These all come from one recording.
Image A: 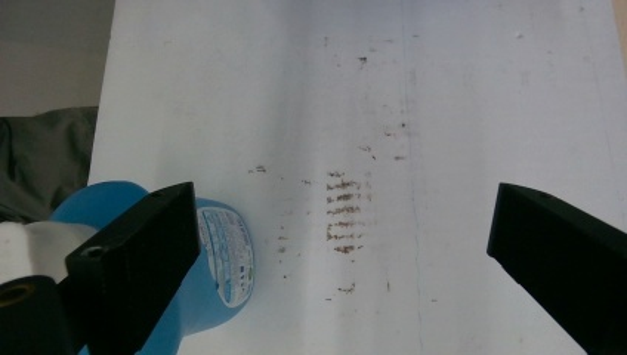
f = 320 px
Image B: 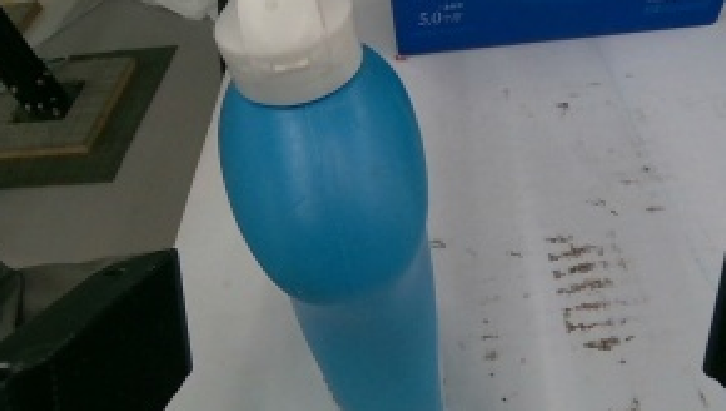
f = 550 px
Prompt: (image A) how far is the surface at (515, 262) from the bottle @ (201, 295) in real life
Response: ~5.6 in

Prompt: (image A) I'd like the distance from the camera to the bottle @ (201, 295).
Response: ~6.5 in

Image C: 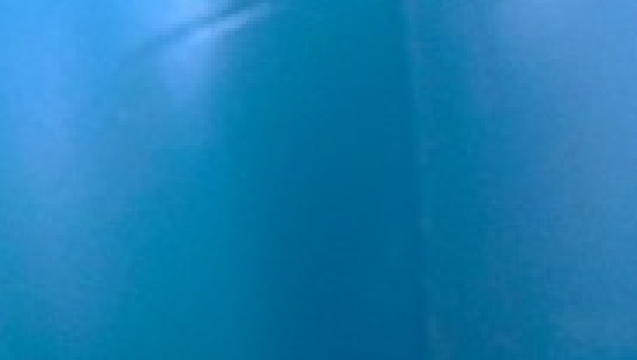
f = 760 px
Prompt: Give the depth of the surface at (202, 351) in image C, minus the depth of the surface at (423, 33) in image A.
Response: -10.4 in

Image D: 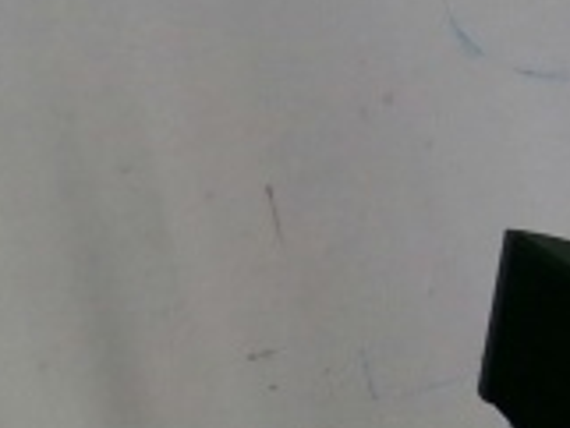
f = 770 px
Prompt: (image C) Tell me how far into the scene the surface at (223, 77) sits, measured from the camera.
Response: ~1.8 in

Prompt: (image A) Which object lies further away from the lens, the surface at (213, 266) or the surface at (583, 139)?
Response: the surface at (583, 139)

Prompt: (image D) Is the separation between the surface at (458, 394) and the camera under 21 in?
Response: yes

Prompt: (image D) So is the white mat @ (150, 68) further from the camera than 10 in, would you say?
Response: no

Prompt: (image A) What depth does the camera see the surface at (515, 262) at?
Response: ~3.4 in

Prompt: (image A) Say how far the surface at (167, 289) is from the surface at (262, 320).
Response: ~8.5 in

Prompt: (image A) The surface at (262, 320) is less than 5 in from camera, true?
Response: no

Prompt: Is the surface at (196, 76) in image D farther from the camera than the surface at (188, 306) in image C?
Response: yes

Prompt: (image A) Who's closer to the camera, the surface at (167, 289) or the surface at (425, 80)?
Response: the surface at (167, 289)

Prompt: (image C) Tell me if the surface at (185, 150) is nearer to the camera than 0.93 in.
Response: no

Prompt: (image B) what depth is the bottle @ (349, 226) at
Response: ~5.1 in

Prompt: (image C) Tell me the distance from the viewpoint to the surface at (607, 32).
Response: ~1.9 in

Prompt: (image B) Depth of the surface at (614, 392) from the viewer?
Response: ~9.4 in

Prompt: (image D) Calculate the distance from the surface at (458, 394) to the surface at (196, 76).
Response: ~4.5 in

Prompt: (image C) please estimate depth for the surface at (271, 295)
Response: ~1.9 in

